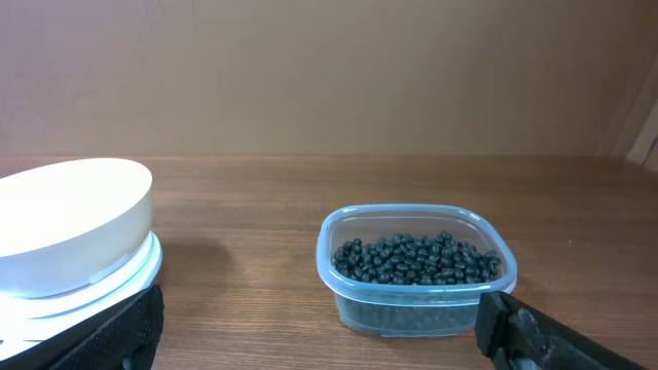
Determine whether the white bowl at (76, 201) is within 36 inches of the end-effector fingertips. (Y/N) Y
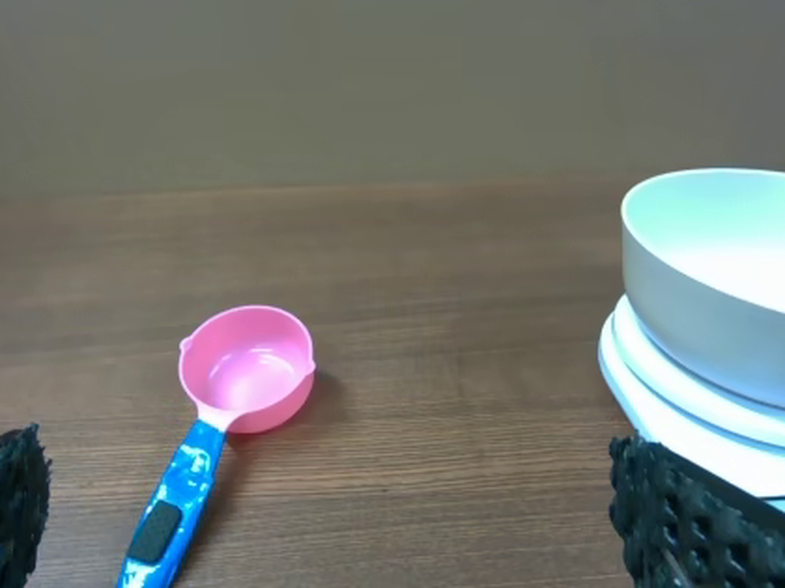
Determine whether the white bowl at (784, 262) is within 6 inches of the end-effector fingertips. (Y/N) N
